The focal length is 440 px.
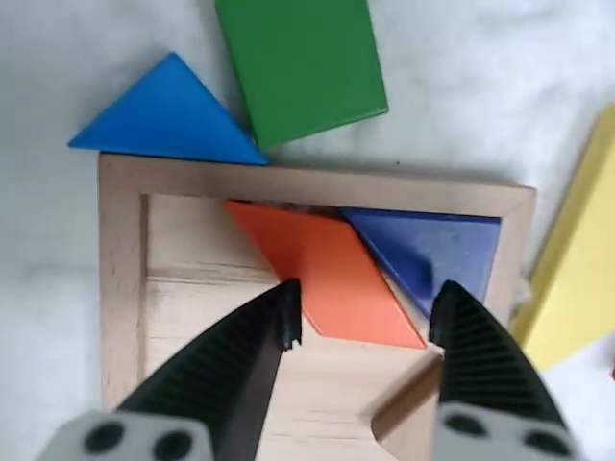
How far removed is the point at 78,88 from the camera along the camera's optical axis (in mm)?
104

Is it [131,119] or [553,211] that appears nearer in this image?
[131,119]

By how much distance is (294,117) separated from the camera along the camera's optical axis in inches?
4.23

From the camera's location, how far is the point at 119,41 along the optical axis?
103 mm

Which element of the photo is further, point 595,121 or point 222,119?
point 595,121

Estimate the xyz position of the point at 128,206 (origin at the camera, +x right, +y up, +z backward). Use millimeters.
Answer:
(-43, 4, -108)

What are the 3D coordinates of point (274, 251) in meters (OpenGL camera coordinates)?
(-0.008, -0.007, -0.118)

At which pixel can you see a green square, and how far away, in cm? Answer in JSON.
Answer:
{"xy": [300, 65], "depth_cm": 10.5}

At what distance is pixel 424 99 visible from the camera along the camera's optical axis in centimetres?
12.2

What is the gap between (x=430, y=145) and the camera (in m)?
0.126

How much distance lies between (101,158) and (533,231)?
0.419 feet

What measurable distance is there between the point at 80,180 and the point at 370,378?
105mm

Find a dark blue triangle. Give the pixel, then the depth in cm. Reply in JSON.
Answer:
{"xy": [432, 252], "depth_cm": 12.4}

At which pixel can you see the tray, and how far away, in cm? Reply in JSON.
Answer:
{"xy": [317, 181], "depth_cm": 11.3}

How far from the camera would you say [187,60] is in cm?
10.7

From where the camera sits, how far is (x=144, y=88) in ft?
0.326

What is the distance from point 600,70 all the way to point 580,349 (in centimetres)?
9.1

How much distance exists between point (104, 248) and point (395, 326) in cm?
8.3

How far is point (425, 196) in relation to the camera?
119mm

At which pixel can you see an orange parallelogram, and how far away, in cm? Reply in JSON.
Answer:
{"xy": [327, 274], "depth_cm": 12.2}
